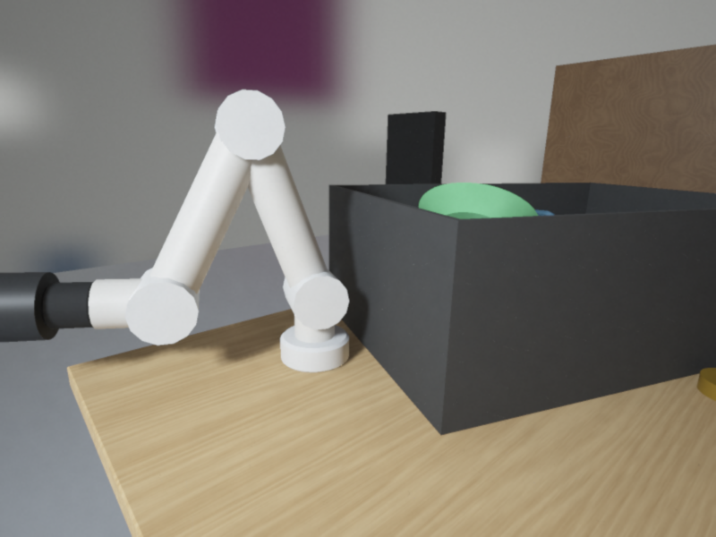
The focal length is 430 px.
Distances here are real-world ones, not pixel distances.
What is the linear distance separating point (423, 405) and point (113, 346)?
2599 millimetres

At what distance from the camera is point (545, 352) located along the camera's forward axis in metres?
0.455

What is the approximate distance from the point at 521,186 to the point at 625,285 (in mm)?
439

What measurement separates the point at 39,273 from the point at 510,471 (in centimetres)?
51.0

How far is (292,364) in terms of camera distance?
553 mm

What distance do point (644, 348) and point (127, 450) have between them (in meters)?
0.579

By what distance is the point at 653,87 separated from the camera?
105.9 centimetres

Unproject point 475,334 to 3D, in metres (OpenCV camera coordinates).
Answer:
(0.115, 0.064, 0.415)

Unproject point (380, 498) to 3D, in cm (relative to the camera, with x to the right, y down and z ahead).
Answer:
(1.9, 19.1, 35.5)

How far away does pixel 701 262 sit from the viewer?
20.00 inches

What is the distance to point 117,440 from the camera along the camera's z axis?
0.418m

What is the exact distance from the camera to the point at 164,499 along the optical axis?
349 millimetres

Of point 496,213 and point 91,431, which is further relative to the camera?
point 496,213

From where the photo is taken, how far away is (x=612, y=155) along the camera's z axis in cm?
115.2

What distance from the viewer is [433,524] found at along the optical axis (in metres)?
0.331

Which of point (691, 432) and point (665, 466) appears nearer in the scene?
point (665, 466)

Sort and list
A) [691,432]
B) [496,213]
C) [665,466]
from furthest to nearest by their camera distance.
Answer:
[496,213]
[691,432]
[665,466]

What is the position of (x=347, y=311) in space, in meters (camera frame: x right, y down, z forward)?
(-0.017, 0.070, 0.691)

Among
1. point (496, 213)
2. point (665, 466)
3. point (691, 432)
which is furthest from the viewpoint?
point (496, 213)

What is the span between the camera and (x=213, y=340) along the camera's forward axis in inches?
25.17

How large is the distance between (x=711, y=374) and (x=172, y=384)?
0.665 m

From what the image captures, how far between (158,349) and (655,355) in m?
0.656
